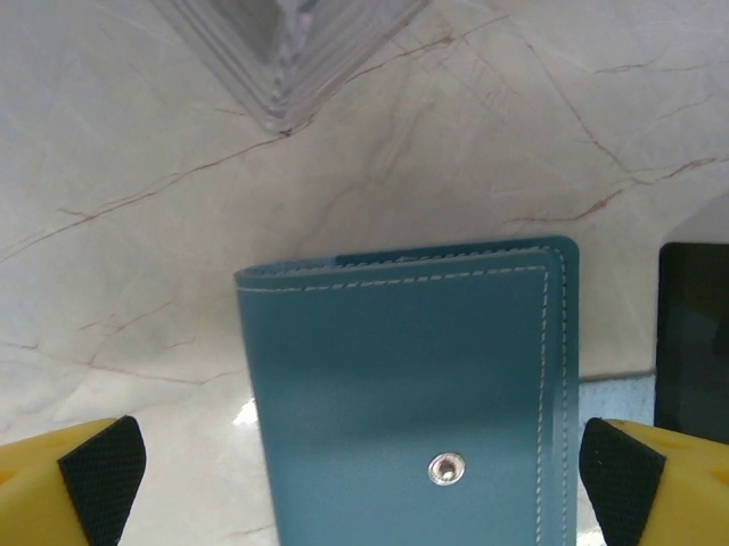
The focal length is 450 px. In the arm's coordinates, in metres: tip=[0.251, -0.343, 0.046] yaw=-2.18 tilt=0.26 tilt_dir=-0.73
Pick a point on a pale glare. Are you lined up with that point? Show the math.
Pale glare: pixel (246, 420)
Spot straight below the gripper: (359, 415)
Offset right in the picture ≈ -0.031 m
Offset up in the picture ≈ -0.010 m
Picture right, in the arm's axes = (cos(yaw), sin(yaw)) = (cos(-2.18), sin(-2.18)) = (-0.572, -0.820)
Picture up, in the arm's axes = (-sin(yaw), cos(yaw)) = (0.820, -0.572)
Move = offset right * picture right + offset up * picture up = -0.031 * (-0.572, -0.820) + (-0.010) * (0.820, -0.572) = (0.010, 0.031) m
Target = tip + move = (0.251, -0.343) + (0.010, 0.031) = (0.261, -0.312) m
Length of the move = sqrt(0.010^2 + 0.031^2) = 0.033 m
Lined up (within 0.02 m)? 0.033 >= 0.02, so no
